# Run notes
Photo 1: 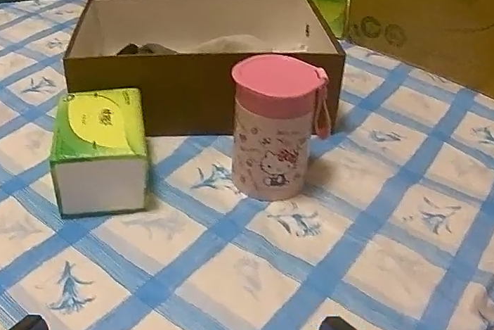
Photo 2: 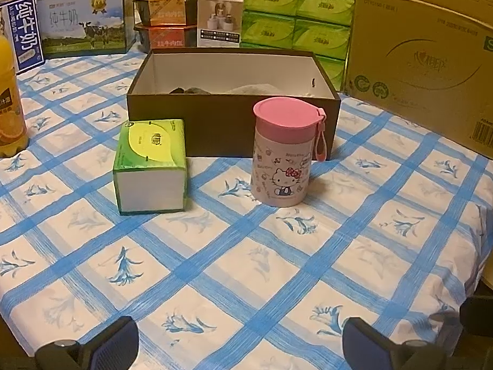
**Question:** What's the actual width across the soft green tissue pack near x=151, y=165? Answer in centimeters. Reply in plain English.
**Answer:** Probably around 10.0 cm.

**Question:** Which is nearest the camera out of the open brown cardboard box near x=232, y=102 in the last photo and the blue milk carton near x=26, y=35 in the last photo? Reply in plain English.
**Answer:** The open brown cardboard box is nearer the lens.

